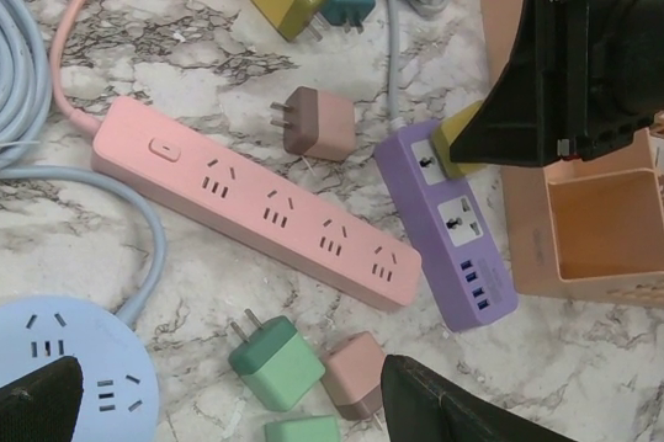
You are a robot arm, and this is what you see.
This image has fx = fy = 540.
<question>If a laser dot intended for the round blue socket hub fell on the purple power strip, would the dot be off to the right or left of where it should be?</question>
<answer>Right.</answer>
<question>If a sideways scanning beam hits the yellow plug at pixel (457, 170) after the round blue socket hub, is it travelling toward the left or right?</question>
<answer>Right.</answer>
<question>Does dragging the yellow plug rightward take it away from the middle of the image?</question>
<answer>Yes.</answer>
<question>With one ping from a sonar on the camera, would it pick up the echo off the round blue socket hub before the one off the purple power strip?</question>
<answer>Yes.</answer>
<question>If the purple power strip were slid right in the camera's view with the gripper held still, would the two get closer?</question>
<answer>No.</answer>
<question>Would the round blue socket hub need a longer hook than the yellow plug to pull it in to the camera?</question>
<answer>No.</answer>
